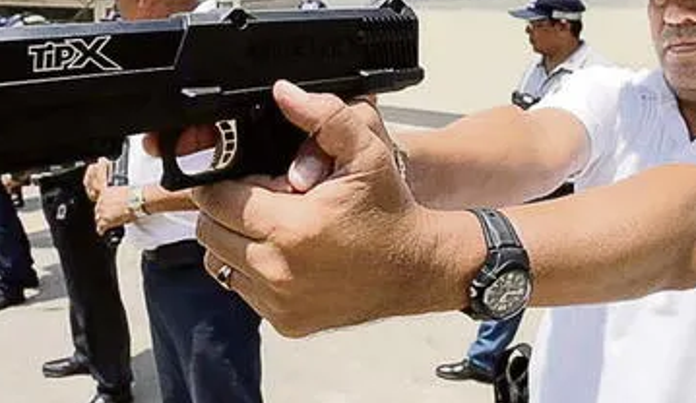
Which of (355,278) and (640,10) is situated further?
(640,10)

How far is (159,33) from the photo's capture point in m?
0.89

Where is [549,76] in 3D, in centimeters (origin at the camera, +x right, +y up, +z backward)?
(105, 65, -345)

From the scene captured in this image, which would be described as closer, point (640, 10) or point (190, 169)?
point (190, 169)

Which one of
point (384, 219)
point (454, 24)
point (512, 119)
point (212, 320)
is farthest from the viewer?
point (454, 24)

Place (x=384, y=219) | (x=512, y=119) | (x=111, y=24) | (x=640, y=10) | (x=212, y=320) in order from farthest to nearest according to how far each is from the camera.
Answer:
(x=640, y=10) > (x=212, y=320) > (x=512, y=119) > (x=111, y=24) > (x=384, y=219)

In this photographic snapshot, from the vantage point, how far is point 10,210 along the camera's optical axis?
4.32m

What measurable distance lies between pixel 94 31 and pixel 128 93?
0.09 metres

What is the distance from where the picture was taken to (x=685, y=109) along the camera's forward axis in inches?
51.4

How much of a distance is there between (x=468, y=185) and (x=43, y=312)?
389 cm

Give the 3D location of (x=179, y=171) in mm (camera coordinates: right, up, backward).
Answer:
(-217, 41, -897)

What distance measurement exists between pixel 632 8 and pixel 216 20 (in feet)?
24.2

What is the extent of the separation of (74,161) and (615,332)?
95cm

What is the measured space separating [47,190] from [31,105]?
2.53m

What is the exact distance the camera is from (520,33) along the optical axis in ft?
28.3

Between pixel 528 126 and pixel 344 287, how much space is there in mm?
739

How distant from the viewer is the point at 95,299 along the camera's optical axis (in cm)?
321

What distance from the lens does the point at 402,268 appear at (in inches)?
29.4

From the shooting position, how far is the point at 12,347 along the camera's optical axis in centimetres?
398

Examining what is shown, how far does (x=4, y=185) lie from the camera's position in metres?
4.05

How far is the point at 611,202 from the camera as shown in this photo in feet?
2.80

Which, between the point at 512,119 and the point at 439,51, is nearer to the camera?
the point at 512,119

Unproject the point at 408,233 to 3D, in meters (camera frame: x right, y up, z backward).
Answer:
(0.07, -0.03, -0.75)
